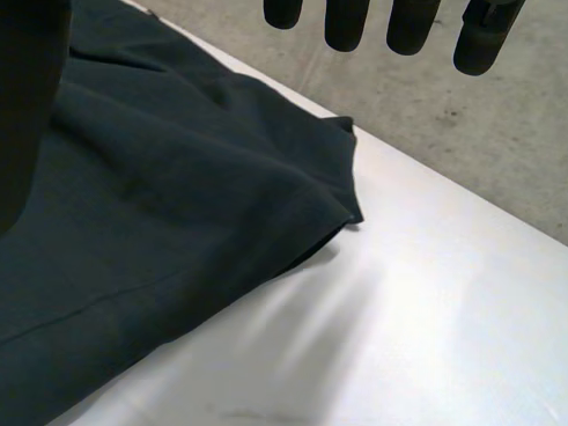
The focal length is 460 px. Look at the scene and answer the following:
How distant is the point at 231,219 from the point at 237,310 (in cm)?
5.7

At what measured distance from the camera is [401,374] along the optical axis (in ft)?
0.877

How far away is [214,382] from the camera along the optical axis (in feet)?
0.699

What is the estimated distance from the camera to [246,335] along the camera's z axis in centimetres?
24.6

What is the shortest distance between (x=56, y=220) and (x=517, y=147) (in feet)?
1.855

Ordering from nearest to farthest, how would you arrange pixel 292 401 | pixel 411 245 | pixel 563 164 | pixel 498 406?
pixel 292 401 → pixel 498 406 → pixel 411 245 → pixel 563 164

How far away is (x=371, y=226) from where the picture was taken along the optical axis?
1.366 feet

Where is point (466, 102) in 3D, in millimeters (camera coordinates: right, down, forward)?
(241, -146, 611)

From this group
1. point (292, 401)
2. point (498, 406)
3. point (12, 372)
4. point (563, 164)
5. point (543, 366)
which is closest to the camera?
point (12, 372)

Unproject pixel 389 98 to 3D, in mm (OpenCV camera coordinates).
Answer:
(148, -161, 648)

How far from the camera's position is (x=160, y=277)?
0.786 feet

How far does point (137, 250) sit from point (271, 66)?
51.4 centimetres

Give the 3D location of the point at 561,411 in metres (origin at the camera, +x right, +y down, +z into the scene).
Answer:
(0.175, 0.126, 0.296)

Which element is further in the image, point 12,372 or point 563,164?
point 563,164

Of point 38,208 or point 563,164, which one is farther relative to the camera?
point 563,164

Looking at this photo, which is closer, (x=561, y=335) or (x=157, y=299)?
(x=157, y=299)

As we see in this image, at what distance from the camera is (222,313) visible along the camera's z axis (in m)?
0.254

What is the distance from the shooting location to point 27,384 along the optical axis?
17.3 centimetres

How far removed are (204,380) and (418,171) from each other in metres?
0.468

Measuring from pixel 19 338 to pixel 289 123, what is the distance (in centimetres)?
29.1

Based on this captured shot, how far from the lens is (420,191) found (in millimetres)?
548

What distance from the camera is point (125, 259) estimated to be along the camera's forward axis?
240 mm

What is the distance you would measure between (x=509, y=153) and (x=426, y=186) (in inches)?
5.29
